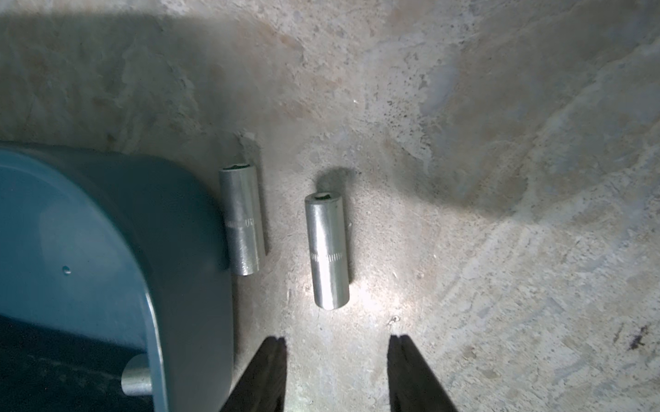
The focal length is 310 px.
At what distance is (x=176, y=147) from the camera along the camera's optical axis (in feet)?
0.49

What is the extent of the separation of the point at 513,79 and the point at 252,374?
0.13m

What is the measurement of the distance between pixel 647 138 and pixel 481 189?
58 mm

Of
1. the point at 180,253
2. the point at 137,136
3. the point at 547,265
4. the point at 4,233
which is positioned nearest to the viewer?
the point at 180,253

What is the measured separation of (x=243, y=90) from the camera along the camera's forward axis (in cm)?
13.5

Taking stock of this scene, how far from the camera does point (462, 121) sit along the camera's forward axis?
0.401ft

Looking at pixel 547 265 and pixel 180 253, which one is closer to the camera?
pixel 180 253

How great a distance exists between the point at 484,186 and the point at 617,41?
2.53 inches

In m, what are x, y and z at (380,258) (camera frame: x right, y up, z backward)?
(0.024, -0.022, -0.145)

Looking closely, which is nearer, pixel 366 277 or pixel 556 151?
pixel 556 151

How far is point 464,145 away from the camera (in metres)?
0.12

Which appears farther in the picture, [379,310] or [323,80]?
[379,310]

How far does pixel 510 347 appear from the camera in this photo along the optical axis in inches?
5.73

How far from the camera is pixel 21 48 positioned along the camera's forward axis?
0.496 ft

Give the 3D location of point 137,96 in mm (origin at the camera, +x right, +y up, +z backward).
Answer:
(-94, 50, -146)

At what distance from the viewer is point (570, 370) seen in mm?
143

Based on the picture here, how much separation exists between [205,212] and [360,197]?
0.07m

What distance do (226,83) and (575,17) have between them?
138 mm

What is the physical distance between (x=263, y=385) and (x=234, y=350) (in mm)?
115

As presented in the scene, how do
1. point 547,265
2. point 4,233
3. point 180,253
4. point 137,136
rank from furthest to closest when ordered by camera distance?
point 4,233 > point 137,136 > point 547,265 > point 180,253

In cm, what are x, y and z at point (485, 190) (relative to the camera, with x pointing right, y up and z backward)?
(6.4, 0.6, -12.8)

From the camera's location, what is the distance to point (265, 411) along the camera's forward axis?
0.07m

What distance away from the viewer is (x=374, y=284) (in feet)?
0.49
